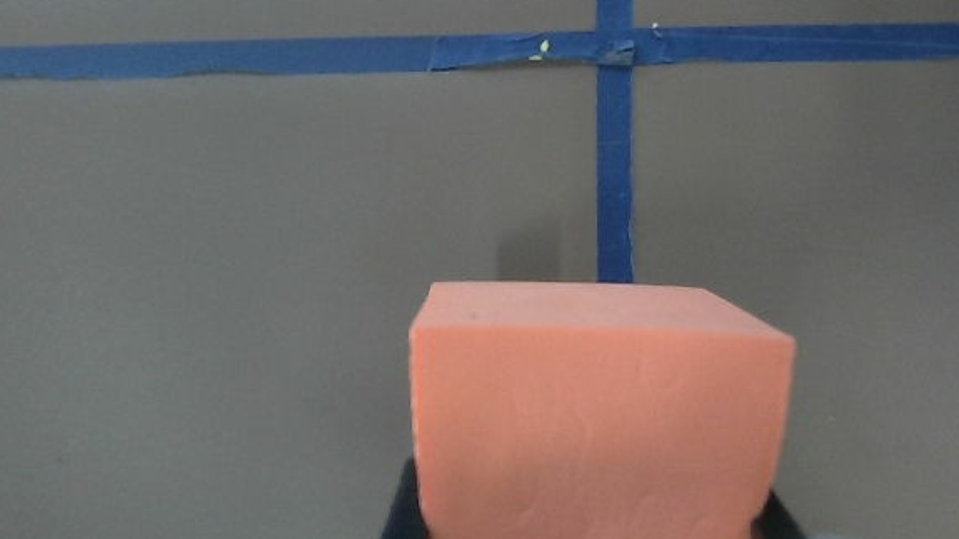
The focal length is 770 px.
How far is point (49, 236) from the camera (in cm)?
21.7
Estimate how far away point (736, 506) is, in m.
0.124
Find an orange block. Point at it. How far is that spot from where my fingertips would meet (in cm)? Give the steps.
Where the fingertips would meet: at (576, 496), depth ≈ 16.0 cm
Orange block: at (602, 423), depth ≈ 12.3 cm
Ahead = object depth - fingertip depth = 12.3 - 16.0 = -3.7 cm
Right of the fingertips ≈ 0.1 cm
Down from the fingertips ≈ -2.5 cm
Distance = √(ahead² + right² + down²) = √((-3.7)² + 0.1² + (-2.5)²) = 4.5 cm
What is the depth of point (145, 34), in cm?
21.5
